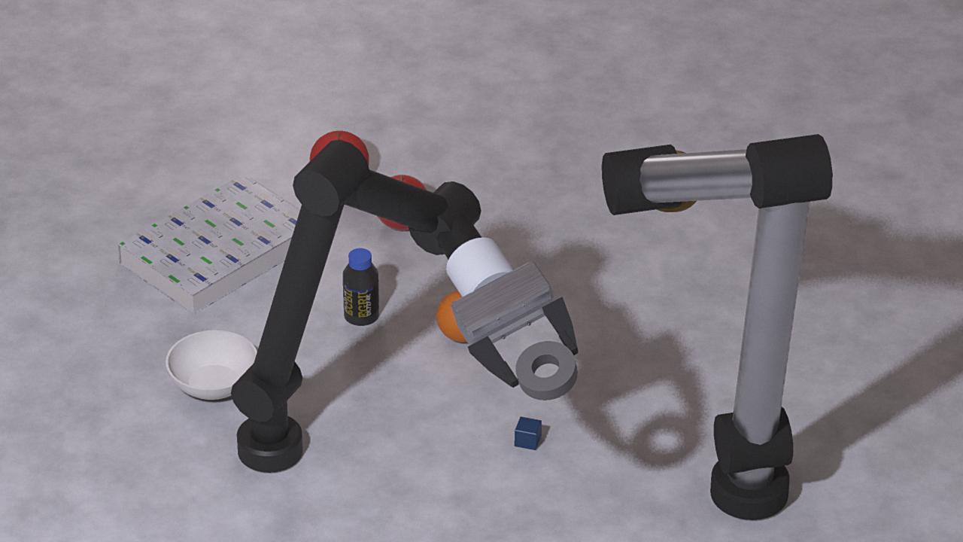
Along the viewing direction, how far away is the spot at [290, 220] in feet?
The spot at [290, 220] has a depth from the camera of 14.1 ft.

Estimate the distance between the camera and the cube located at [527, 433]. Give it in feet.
The cube located at [527, 433] lies at roughly 13.1 ft from the camera.

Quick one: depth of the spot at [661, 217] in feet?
Relative to the camera, the spot at [661, 217] sits at a depth of 14.3 ft.

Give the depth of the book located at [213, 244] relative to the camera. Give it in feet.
The range from the camera to the book located at [213, 244] is 14.0 ft.

